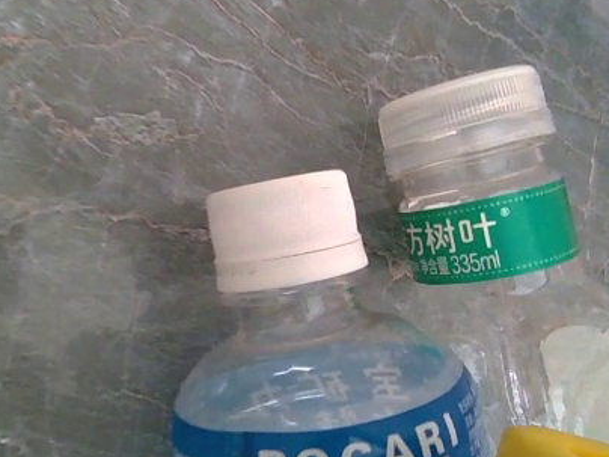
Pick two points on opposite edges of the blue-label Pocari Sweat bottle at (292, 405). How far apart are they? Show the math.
Physical size ≈ 5.8 cm
Endpoints: (171, 429), (468, 372)
Size in the image = √((468 - 171)² + (429 - 372)²) = 302 px
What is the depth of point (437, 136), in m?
0.137
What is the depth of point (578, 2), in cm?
21.4
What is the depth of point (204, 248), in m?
0.151
